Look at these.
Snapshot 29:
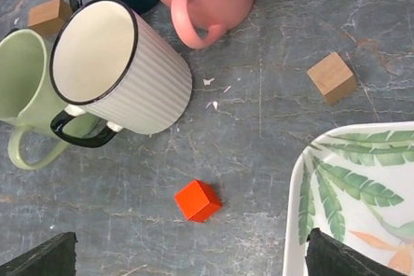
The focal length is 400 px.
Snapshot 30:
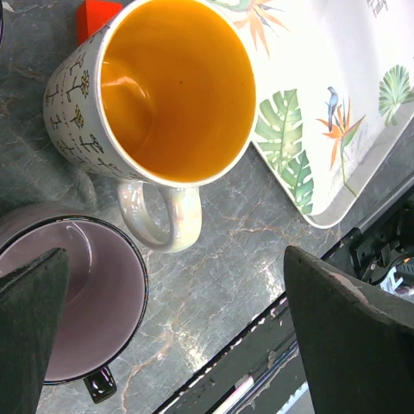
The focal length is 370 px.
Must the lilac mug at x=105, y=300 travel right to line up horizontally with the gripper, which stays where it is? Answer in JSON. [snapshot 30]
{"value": true}

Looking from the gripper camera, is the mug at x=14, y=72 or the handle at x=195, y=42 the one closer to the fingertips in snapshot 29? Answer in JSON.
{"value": "handle"}

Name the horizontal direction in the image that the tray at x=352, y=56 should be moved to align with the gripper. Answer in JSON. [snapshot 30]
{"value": "left"}

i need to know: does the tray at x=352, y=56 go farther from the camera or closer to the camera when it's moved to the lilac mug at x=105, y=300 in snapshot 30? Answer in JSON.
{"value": "closer"}

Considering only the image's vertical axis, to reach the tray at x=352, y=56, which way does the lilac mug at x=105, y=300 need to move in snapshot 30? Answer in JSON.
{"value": "up"}

